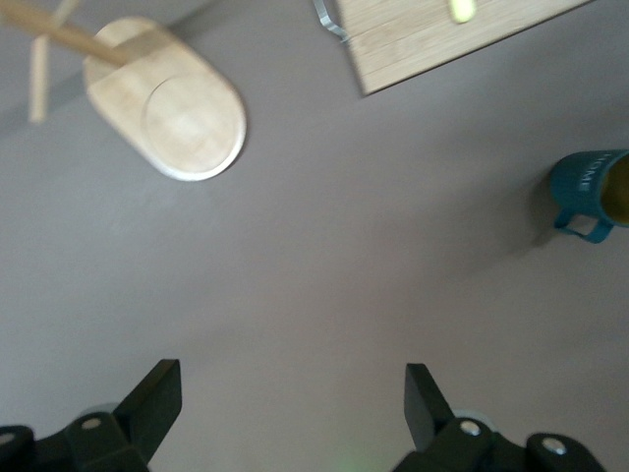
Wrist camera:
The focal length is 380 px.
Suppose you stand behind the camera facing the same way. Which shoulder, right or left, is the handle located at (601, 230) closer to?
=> Right
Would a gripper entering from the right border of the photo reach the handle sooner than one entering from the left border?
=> Yes
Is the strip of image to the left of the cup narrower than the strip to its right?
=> No
